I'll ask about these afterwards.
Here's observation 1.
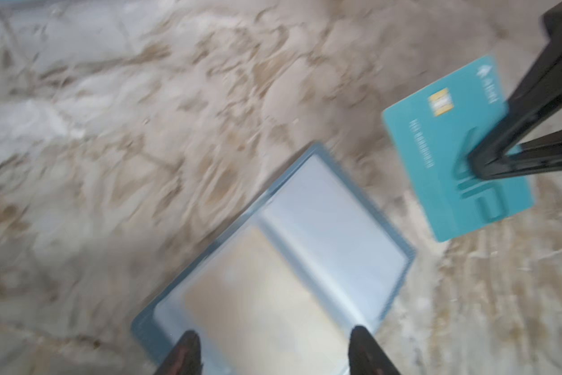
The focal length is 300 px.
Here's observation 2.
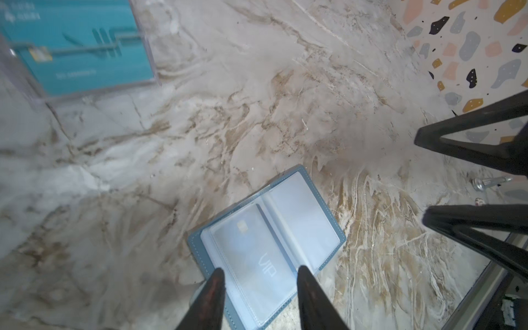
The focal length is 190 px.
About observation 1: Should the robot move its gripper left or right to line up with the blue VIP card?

Right

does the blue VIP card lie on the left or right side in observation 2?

Left

